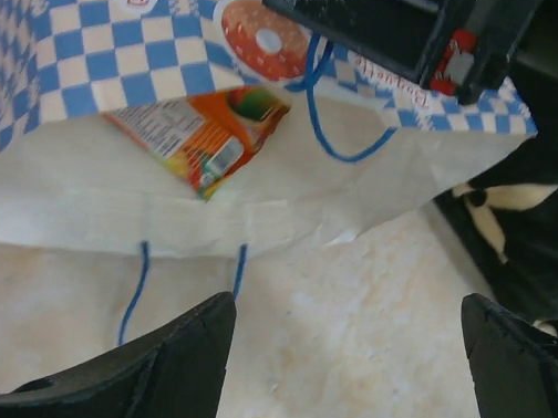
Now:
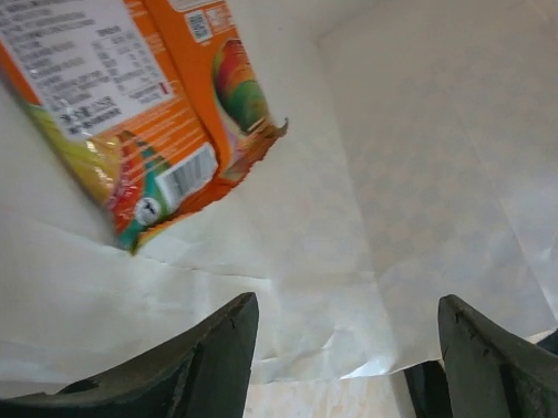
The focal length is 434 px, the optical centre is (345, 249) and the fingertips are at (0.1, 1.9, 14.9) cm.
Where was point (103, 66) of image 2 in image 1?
[168, 122]
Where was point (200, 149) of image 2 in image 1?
[228, 141]
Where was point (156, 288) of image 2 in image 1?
[223, 214]
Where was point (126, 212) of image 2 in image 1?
[197, 183]
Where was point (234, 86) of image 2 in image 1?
[242, 99]
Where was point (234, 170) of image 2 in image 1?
[257, 144]
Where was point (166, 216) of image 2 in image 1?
[216, 179]
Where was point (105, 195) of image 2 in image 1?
[186, 177]
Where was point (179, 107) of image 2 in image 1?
[210, 124]
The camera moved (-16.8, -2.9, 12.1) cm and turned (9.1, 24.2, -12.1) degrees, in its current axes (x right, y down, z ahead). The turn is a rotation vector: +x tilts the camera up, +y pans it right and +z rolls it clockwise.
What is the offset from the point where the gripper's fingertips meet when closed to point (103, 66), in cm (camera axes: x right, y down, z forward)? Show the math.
Same point in image 1: (168, 122)
Lens distortion: small
Without the rotation = (168, 122) rotated by (-9.1, -24.2, 12.1) degrees = (-54, 102)
Disparity in x = -54 - 103 = -157 px
Pixels from centre = -54 - 345 = -399 px
Depth = (focal length * move right - pixels from centre * move ahead) / disparity = (434 * (-16.8) - (-399) * 12.1) / (-157) = (-7291.2 - (-4827.9)) / (-157) = -2463.3 / (-157) = 15.7 cm
Right of the camera ~ -8.9 cm
Down from the camera ~ -6.7 cm
From the fingertips = (right, down, depth) - fingertips = (-8.9, -6.7, 15.7) - (0.1, 1.9, 14.9) = (-9.0, -8.6, 0.8) cm
Would closing now pinch that exact spot? no
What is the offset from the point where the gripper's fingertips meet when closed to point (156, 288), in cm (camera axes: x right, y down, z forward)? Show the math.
Same point in image 1: (223, 214)
Lens distortion: small
Without the rotation = (223, 214) rotated by (-9.1, -24.2, 12.1) degrees = (-9, 230)
Disparity in x = -9 - 156 = -165 px
Pixels from centre = -9 - 345 = -354 px
Depth = (focal length * move right - pixels from centre * move ahead) / disparity = (434 * (-16.8) - (-354) * 12.1) / (-165) = (-7291.2 - (-4283.4)) / (-165) = -3007.8 / (-165) = 18.2 cm
Right of the camera = (x - centre x) * depth / focal length = (156 - 345) * 18.2 / 434 = -7.9 cm
Down from the camera = (y - centre y) * depth / focal length = (288 - 249) * 18.2 / 434 = 1.6 cm
From the fingertips = (right, down, depth) - fingertips = (-7.9, 1.6, 18.2) - (0.1, 1.9, 14.9) = (-8.0, -0.3, 3.3) cm
Would closing now pinch that exact spot? no
